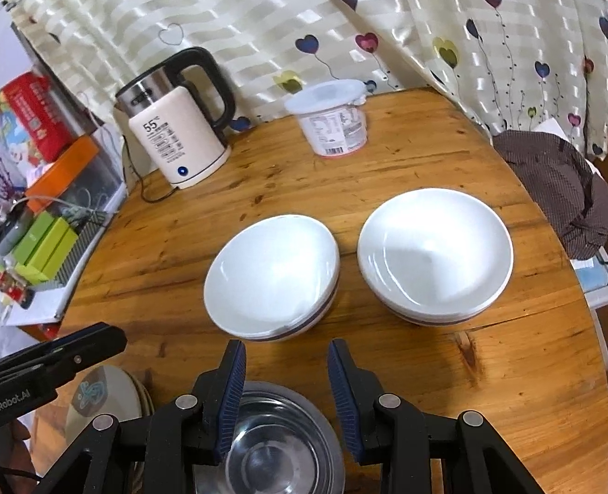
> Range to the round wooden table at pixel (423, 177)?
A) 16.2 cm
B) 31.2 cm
B
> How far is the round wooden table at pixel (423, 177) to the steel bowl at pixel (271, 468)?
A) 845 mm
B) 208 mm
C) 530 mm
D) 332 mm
D
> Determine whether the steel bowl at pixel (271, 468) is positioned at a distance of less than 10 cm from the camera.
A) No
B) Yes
A
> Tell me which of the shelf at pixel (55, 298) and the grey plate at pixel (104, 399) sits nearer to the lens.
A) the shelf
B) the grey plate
B
